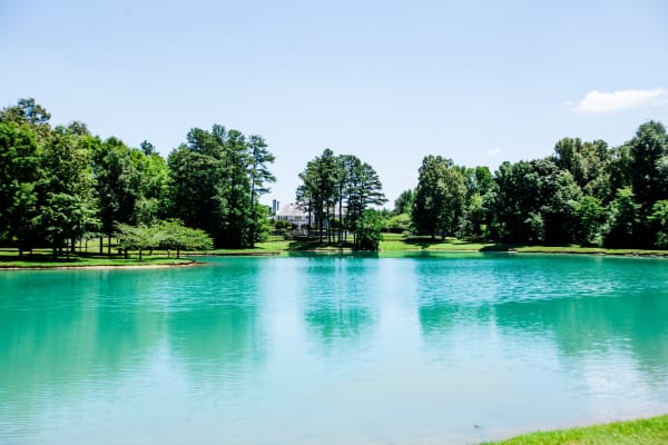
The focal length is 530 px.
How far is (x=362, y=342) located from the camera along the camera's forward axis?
18.6m

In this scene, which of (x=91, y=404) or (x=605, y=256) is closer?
(x=91, y=404)

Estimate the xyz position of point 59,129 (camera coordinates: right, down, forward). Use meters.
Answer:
(-32.90, -11.14, 63.69)

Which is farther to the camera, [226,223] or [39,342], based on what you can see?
[226,223]

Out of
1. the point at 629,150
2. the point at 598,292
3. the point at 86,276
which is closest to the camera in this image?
the point at 598,292

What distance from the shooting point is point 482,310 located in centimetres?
2522

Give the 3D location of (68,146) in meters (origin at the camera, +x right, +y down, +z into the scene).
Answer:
(-27.97, -8.03, 55.97)

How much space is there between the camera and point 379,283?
38.2 m

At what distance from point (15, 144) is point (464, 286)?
153ft

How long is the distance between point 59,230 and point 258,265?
19619 mm

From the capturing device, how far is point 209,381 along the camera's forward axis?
542 inches

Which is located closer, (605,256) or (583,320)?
(583,320)

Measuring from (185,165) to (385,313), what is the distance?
2293 inches

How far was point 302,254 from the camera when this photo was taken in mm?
79188

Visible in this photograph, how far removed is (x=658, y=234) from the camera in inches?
2596

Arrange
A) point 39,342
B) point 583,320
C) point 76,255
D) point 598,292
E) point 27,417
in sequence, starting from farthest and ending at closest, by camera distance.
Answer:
1. point 76,255
2. point 598,292
3. point 583,320
4. point 39,342
5. point 27,417

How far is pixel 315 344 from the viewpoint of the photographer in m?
18.3

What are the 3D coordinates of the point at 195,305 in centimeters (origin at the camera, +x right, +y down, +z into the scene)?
(-706, 423, 2706)

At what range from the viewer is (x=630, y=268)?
48.5 metres

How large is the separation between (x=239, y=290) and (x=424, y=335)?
16597 millimetres

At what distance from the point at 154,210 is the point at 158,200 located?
9978 millimetres

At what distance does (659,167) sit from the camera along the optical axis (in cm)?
6956

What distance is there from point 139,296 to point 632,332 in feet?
81.4
